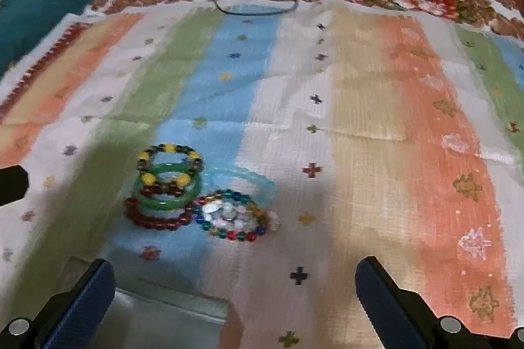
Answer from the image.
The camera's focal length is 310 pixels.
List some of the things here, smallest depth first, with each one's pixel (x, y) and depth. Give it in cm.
1. colorful beaded bracelet: [235, 207]; 29.7 cm
2. green bangle: [144, 201]; 31.2 cm
3. colorful beaded bracelet: [132, 211]; 31.2 cm
4. light blue bracelet: [214, 178]; 32.5 cm
5. colorful beaded bracelet: [193, 162]; 33.8 cm

